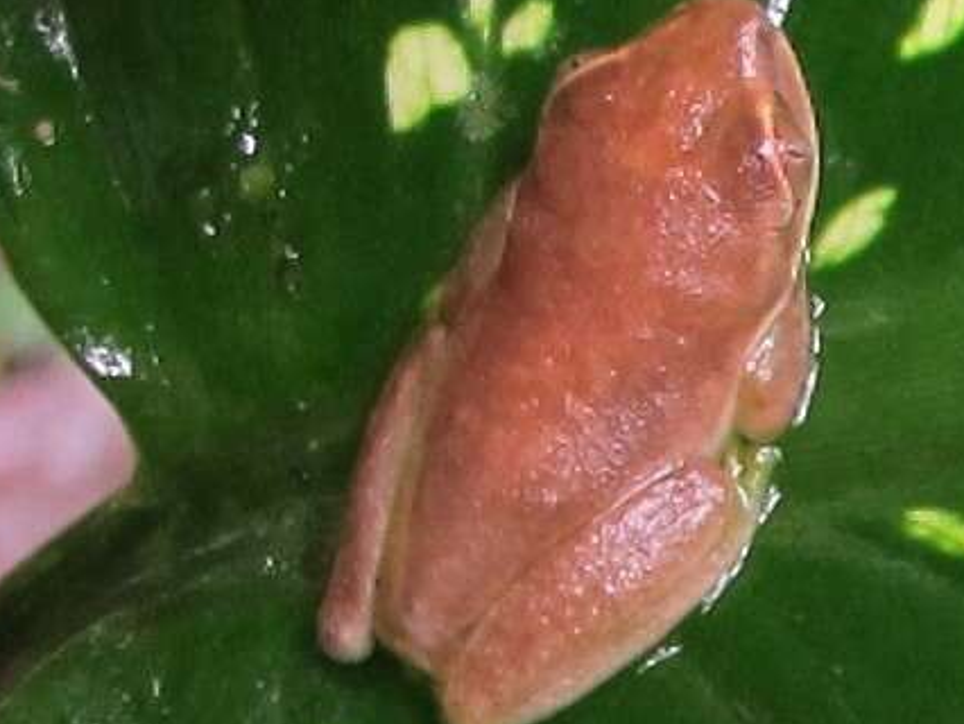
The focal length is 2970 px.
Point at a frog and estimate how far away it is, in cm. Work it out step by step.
Position in the image: (591, 383)
Edges: (444, 718), (761, 10)
Span in the image = √((761 − 444)² + (718 − 10)²) = 776 px
Real span ≈ 2.6 cm
Depth = focal length × real span ÷ span in the image = 2970 × 2.6 ÷ 776 = 10.0 cm
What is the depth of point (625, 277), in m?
0.103
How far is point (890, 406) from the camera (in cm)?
9.9
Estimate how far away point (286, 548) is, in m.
0.101
